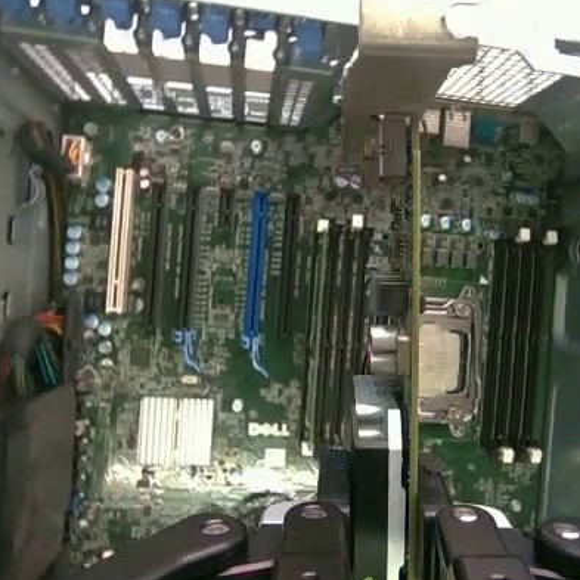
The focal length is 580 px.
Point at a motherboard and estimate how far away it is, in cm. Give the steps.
Position in the image: (229, 250)
Endpoints: (78, 336), (544, 341)
Size in the image = √((544 − 78)² + (341 − 336)²) = 466 px
Real size ≈ 30.3 cm
Depth = focal length × real size / size in the image = 580 × 30.3 / 466 = 37.7 cm
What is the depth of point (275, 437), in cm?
37.3
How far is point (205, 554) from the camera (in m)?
0.090
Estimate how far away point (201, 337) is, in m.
0.364
